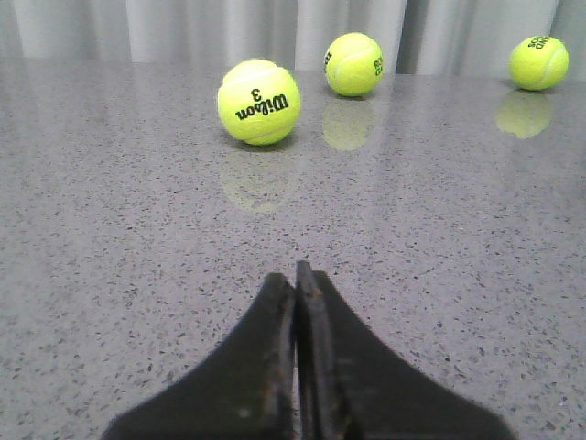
Question: How far is pixel [381, 30] from me, looking through this camera?
Answer: 59.6 cm from the camera.

Question: Where along the depth axis is pixel [375, 383], counting from the camera?
Answer: Looks like 6.4 cm.

Question: Seen from the camera, which is farther off, pixel [338, 217] or pixel [269, 147]?
Answer: Pixel [269, 147], it's more distant.

Question: how far pixel [269, 147] from pixel [381, 30]
Answer: ~31.3 cm

Question: Can you tell how far pixel [231, 66] is from the camera?
Answer: 62.3 cm.

Question: How far does the camera sit from pixel [483, 225]?
Answer: Maybe 27.9 cm.

